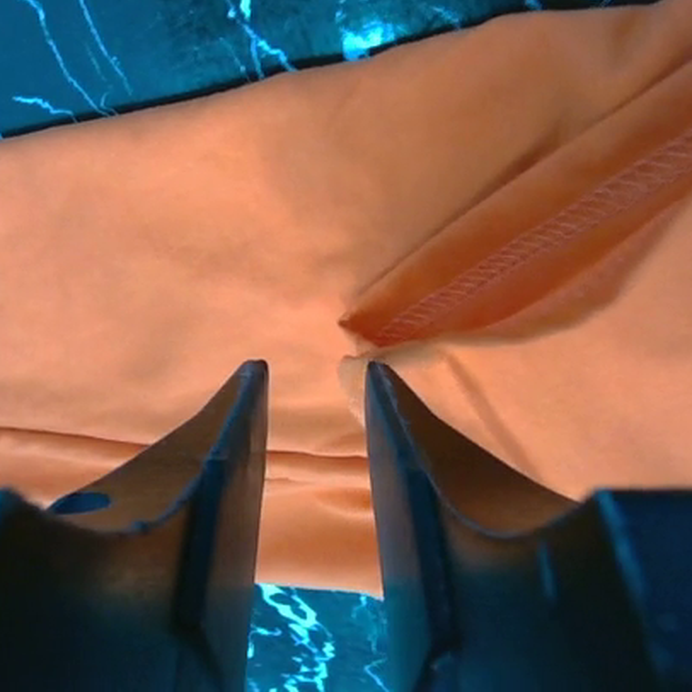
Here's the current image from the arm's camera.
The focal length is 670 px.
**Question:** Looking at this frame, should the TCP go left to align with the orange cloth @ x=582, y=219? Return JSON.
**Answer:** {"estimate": false}

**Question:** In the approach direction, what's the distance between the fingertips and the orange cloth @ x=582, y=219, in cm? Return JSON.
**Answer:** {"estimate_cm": 3.0}

